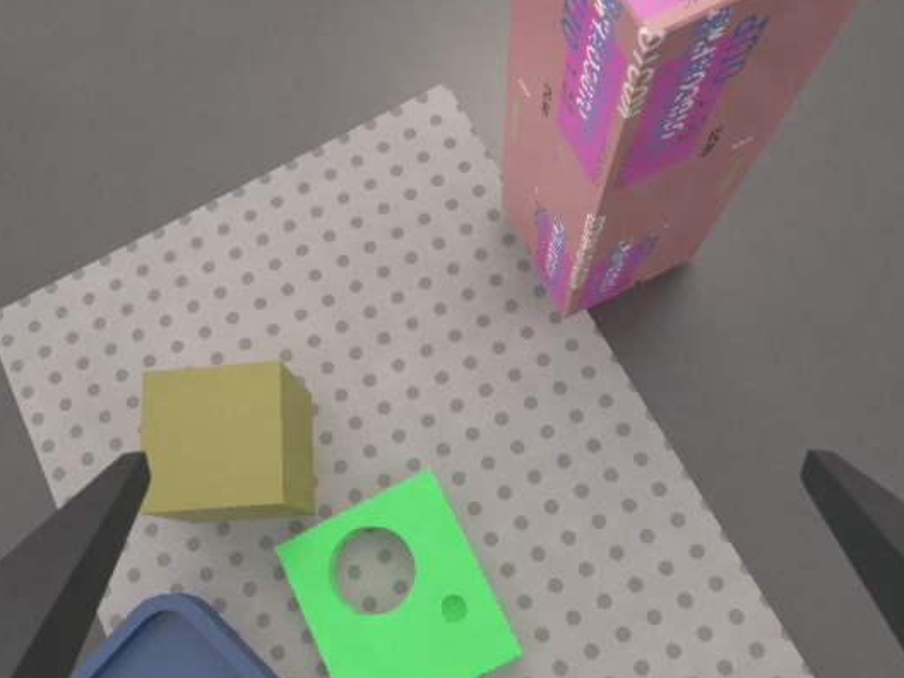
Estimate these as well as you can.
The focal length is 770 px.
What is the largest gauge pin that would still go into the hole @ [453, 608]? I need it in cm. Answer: 1.0 cm
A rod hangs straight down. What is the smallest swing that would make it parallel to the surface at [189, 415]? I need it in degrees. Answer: 90°
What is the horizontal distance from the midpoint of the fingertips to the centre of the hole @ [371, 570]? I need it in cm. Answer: 4.5 cm
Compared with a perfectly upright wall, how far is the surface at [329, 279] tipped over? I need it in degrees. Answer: 90°
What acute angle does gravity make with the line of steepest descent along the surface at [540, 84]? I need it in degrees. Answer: 0°
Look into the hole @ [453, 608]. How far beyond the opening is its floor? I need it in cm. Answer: 0.5 cm
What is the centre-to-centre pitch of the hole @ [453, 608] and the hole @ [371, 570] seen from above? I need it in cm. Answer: 3.5 cm
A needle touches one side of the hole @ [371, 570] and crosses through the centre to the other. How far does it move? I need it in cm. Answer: 3.5 cm
